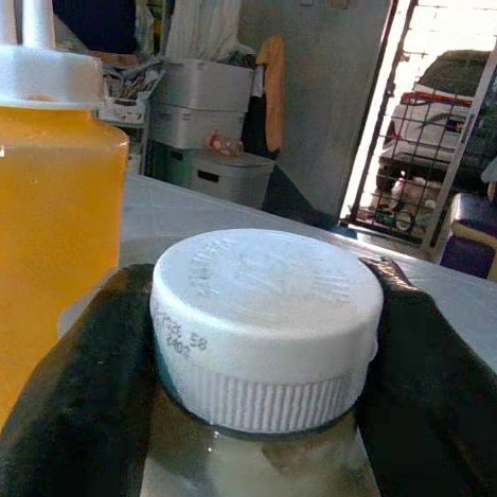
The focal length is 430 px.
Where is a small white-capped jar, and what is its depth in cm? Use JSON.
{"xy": [265, 317], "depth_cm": 5.9}
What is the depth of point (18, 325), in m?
0.111
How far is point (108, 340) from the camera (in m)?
0.062
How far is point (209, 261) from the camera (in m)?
0.073
